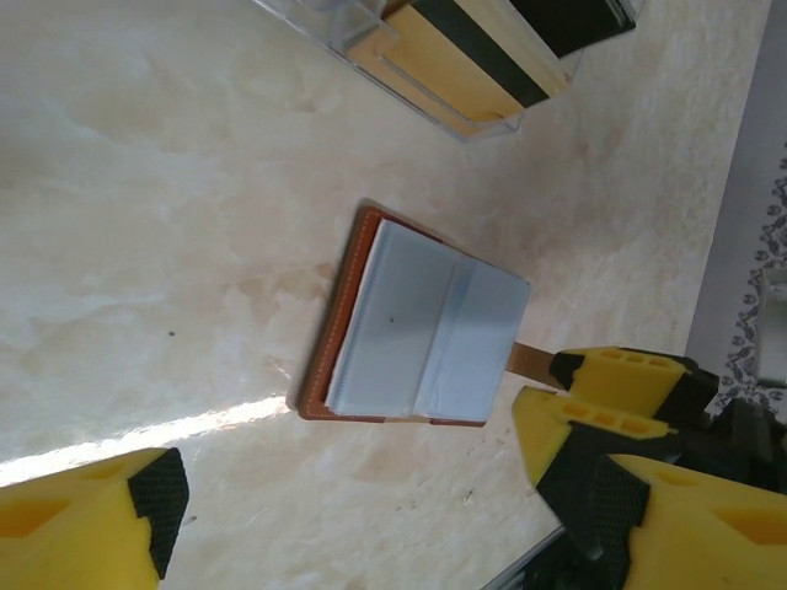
Operator: To set a sponge in the same half of the image as the thin tan strip @ x=530, y=357, should the robot put it in the left or right half?
Robot: Right
Operator: Between the thin tan strip @ x=530, y=357 and the image centre, which has the larger pixel x-coordinate, the object or the centre?
Robot: The object
